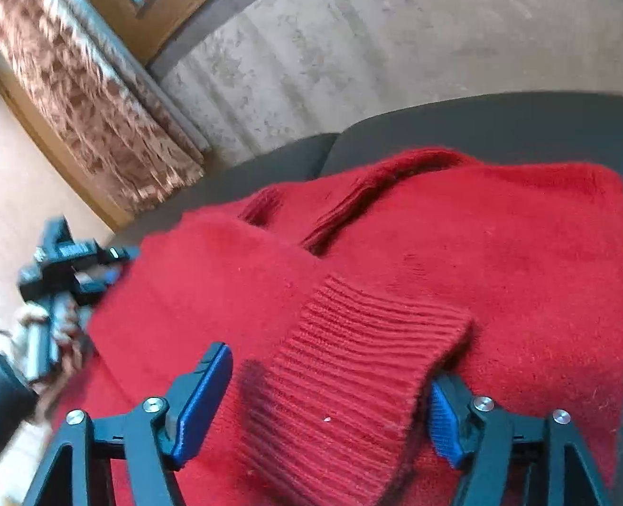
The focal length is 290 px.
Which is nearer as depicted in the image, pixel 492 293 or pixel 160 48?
pixel 492 293

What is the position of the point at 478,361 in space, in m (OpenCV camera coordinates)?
(0.061, 0.039, 0.088)

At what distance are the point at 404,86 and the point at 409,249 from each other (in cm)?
38.3

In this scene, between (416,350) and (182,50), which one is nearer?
(416,350)

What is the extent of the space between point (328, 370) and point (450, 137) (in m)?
0.243

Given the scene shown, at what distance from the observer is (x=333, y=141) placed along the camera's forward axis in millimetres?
344

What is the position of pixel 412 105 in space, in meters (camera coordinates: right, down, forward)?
(0.162, -0.243, 0.412)

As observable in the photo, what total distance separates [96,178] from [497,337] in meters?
0.950

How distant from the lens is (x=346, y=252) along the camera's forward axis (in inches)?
6.34

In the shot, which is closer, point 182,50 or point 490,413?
point 490,413

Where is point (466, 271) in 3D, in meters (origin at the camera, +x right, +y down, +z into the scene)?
(0.069, 0.008, 0.116)

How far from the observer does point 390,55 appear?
0.363 metres

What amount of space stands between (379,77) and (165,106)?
0.457m

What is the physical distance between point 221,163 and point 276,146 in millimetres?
197

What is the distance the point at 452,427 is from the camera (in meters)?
0.062

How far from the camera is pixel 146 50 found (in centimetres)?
48.6

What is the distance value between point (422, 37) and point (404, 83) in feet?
0.288

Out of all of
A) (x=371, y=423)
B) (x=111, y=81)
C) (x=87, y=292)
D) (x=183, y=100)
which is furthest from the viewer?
(x=183, y=100)

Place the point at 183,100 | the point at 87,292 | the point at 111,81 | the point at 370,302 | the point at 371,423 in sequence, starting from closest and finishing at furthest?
the point at 371,423, the point at 370,302, the point at 87,292, the point at 111,81, the point at 183,100

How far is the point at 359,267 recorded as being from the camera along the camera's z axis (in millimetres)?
147

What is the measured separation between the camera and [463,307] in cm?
10.6

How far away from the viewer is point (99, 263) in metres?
0.274

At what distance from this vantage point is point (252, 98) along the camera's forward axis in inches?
21.01
